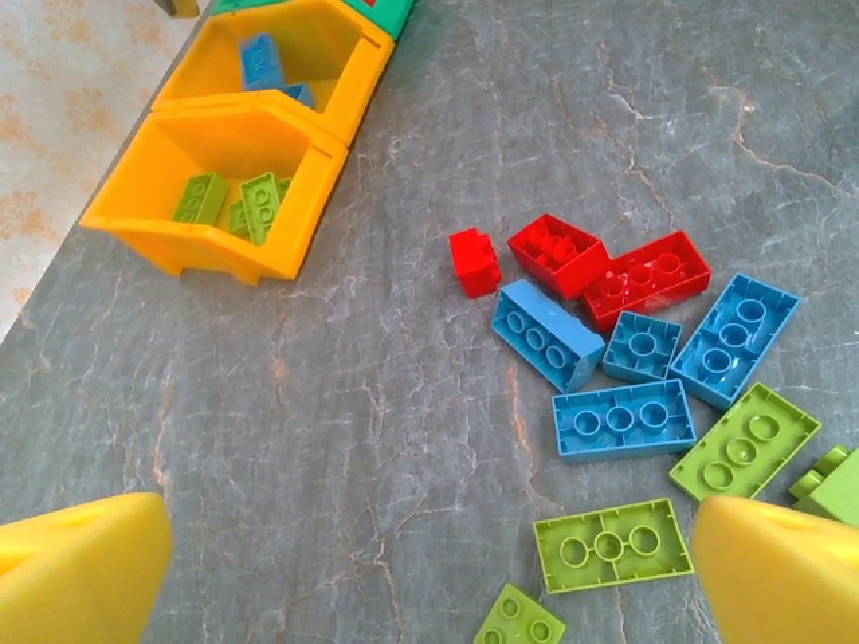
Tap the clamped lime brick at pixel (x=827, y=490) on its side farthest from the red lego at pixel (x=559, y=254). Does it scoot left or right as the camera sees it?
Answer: left
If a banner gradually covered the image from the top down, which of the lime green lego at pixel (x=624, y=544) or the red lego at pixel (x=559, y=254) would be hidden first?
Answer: the red lego
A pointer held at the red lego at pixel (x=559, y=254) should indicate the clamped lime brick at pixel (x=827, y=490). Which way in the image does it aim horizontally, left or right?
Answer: right
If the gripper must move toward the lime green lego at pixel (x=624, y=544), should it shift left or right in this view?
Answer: right
